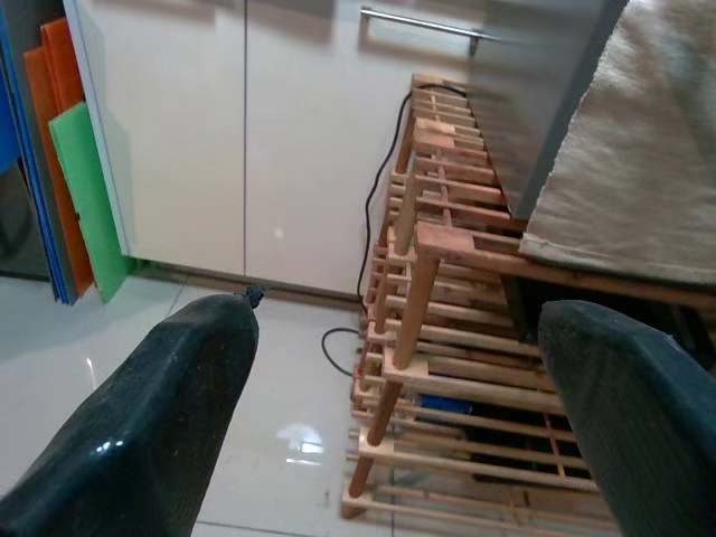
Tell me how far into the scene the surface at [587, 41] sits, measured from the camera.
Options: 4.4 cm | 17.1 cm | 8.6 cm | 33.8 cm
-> 33.8 cm
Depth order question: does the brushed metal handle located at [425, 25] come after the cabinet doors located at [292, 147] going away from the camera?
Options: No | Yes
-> No
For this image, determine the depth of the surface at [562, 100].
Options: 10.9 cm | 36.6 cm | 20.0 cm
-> 36.6 cm
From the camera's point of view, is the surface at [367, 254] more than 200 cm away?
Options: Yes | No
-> No
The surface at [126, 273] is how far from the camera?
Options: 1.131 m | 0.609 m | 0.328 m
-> 1.131 m
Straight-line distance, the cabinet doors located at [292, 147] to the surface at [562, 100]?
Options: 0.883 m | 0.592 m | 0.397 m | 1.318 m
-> 0.592 m
